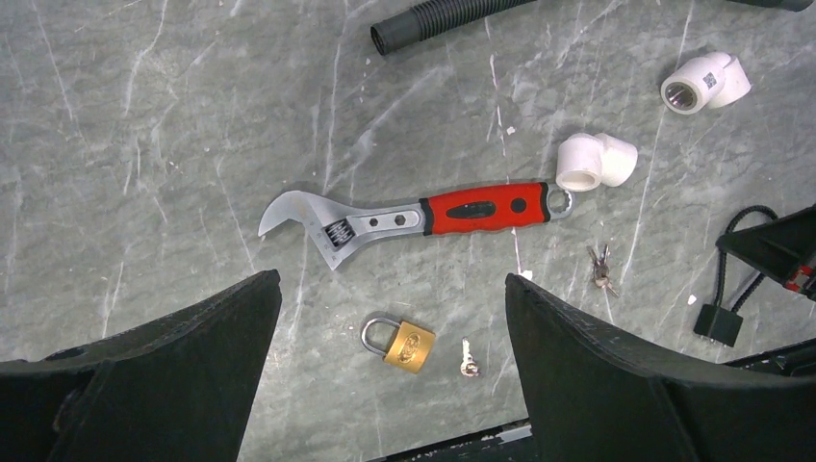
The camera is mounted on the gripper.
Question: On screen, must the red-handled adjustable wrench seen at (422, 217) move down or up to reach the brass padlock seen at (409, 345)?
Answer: down

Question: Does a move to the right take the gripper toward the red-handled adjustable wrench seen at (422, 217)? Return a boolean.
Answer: true

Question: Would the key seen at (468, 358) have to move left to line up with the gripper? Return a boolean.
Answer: true

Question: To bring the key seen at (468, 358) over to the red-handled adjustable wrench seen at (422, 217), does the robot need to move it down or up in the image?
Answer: up

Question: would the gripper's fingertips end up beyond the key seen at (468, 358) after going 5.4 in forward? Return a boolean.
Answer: true

